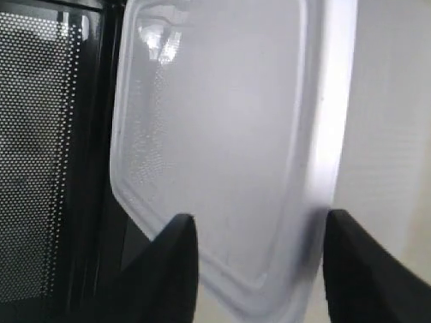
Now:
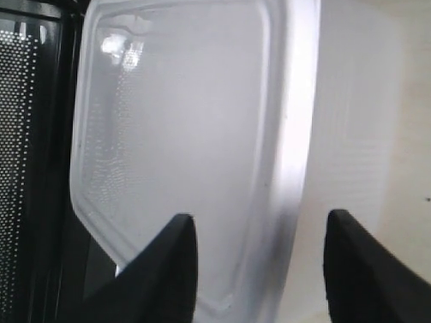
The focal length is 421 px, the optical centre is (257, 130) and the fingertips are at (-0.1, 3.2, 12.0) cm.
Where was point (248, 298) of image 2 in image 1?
[282, 279]
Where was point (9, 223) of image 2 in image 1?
[52, 210]
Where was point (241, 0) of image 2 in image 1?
out of view
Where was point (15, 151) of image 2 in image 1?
[58, 142]
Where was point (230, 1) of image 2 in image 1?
out of view
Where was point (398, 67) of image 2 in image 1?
out of view
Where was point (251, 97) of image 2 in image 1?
[287, 80]
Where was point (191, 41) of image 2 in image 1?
[228, 27]
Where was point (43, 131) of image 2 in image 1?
[84, 123]
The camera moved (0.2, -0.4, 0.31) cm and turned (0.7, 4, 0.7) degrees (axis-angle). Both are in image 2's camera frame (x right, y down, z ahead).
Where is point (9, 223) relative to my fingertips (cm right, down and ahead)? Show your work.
Match in image 1: (52, 210)
Lens distortion: small
Without the rotation = (52, 210) rotated by (-0.7, -4, -0.7) degrees = (15, 221)
Parallax in x = 15 - 9 = 6 px, too small to triangulate
Estimated depth ~ 27.8 cm
Right of the camera ~ -16.1 cm
Down from the camera ~ 6.1 cm
Offset = (right, down, depth) - fingertips = (-16.1, 6.1, 27.8) - (-0.1, 3.2, 12.0) = (-16.0, 2.9, 15.8) cm
Would the fingertips close on that exact spot? no
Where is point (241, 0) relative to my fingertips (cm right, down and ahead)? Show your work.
Match in image 1: out of view, so can't triangulate
Estimated depth ~ 14.0 cm
Right of the camera = (x - centre x) * depth / focal length = (241 - 257) * 14.0 / 421 = -0.5 cm
Down from the camera = (y - centre y) * depth / focal length = (0 - 130) * 14.0 / 421 = -4.3 cm
Offset = (right, down, depth) - fingertips = (-0.5, -4.3, 14.0) - (-0.1, 3.2, 12.0) = (-0.4, -7.5, 2.0) cm
Would the fingertips close on that exact spot? no
